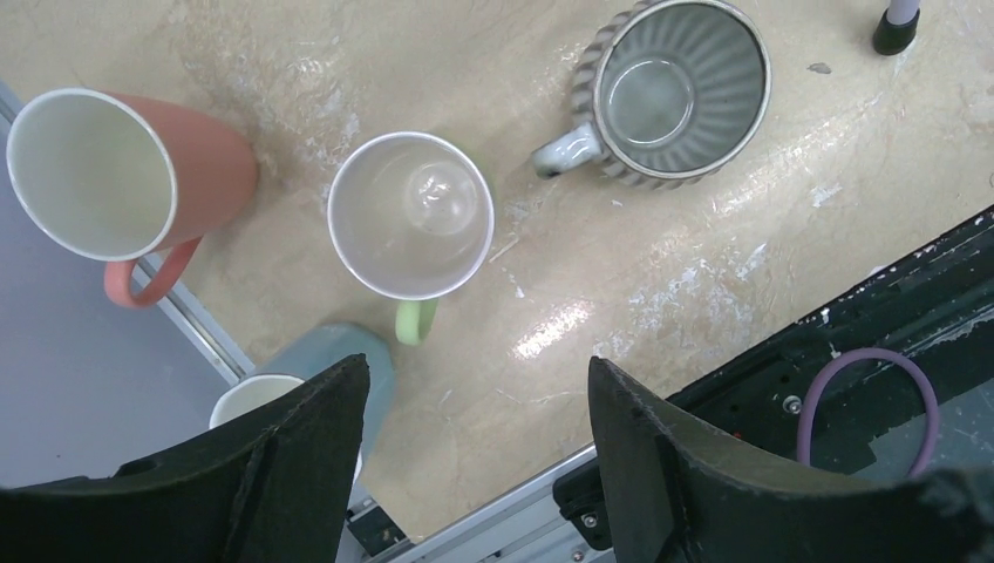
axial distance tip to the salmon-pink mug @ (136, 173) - 153 mm
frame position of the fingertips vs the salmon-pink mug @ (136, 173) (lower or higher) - lower
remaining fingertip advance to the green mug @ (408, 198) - 184 mm
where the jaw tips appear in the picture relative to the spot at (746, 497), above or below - above
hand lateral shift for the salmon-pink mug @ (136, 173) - left 198 mm
